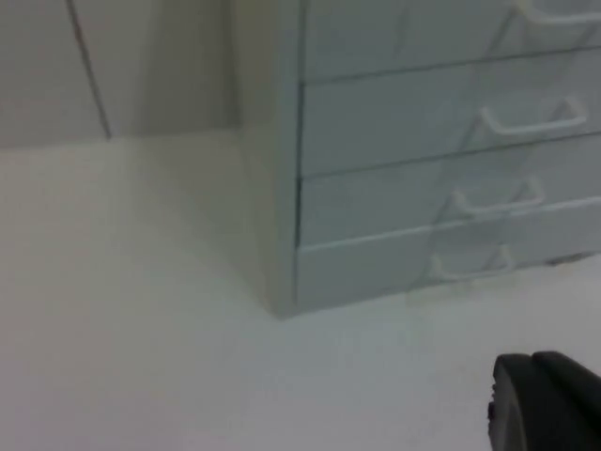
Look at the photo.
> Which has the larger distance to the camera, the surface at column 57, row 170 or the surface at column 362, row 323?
the surface at column 57, row 170
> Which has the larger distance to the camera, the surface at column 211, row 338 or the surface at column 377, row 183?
the surface at column 211, row 338
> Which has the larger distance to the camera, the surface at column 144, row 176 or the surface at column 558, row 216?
the surface at column 144, row 176
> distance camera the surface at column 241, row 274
56.3 centimetres
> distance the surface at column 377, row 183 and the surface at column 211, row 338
21.1 centimetres
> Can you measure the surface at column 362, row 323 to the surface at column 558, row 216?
19.7 centimetres
